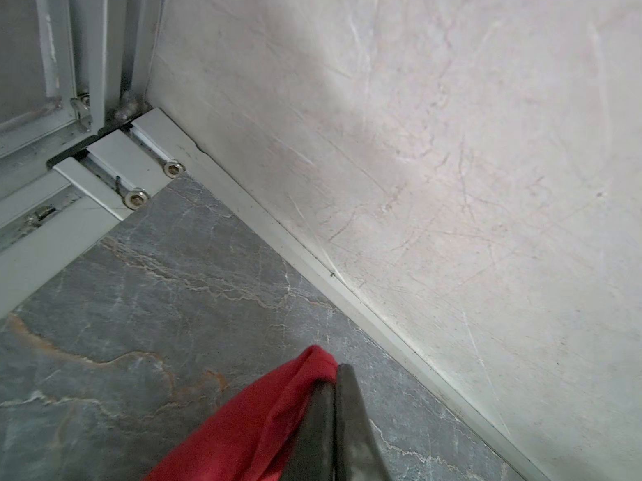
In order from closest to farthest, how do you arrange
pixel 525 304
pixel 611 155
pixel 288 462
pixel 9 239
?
pixel 288 462 < pixel 611 155 < pixel 9 239 < pixel 525 304

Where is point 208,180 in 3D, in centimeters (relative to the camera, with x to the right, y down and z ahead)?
(-7.0, -3.5, 17.4)

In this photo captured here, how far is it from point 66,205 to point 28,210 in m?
0.013

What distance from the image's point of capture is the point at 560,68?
3.52 inches

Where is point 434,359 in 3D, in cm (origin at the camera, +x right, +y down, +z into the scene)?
(10.4, 10.1, 24.9)

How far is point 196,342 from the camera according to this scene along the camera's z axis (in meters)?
0.146

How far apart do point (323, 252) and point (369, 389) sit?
0.097 meters

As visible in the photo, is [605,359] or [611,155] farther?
[605,359]

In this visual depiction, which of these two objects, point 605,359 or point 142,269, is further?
point 605,359

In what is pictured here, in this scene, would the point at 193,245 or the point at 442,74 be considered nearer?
the point at 442,74

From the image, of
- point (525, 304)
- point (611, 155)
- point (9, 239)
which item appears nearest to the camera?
point (611, 155)

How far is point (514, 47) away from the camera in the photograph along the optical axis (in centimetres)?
9.1

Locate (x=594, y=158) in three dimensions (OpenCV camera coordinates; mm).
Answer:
(109, -30, 102)

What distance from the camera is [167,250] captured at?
149 mm

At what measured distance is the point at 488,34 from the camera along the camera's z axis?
91mm

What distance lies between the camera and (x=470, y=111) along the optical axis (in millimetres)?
109

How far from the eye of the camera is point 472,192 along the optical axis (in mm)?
132

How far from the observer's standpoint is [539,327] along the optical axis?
0.575ft

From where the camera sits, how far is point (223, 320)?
0.155 m

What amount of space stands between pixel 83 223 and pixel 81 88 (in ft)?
0.257

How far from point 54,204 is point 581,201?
241 mm

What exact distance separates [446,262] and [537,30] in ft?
0.378

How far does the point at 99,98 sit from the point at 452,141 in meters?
0.191
